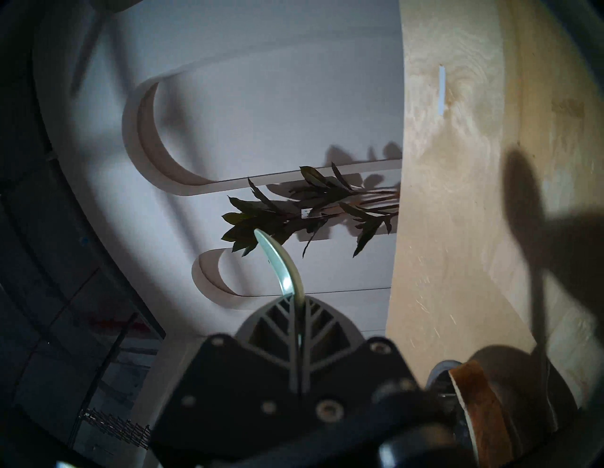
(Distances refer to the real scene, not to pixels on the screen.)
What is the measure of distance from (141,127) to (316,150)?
130.9 cm

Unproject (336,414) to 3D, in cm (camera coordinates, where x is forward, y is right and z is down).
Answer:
(5.1, 0.9, 4.4)

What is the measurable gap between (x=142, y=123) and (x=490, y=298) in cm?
207.4

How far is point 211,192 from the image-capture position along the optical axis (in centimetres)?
159.7

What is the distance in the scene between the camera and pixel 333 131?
4.905ft

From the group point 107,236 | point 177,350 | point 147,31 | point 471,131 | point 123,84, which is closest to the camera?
point 471,131

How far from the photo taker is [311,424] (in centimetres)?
4.9

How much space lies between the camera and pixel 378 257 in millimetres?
2037

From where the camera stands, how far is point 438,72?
18.0 centimetres

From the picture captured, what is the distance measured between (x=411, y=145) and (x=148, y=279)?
2.578 metres

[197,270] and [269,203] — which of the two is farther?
[197,270]

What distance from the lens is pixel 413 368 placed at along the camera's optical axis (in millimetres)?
351

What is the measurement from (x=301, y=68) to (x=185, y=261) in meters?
1.754

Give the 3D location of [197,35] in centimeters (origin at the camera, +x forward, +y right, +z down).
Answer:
(105.2, -55.4, -108.8)

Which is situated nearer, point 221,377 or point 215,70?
point 221,377

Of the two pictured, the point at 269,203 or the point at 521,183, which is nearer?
the point at 521,183

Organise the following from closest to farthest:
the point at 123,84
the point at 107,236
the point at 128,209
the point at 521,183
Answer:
the point at 521,183, the point at 123,84, the point at 128,209, the point at 107,236

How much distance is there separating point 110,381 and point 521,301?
549.5cm

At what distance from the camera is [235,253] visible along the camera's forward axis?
2.138 m

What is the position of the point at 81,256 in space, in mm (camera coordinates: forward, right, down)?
(3136, -3469, 342)

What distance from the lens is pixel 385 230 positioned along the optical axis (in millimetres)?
1670

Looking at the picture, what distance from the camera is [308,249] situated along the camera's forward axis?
203.3 cm

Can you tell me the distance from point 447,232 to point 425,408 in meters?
0.210
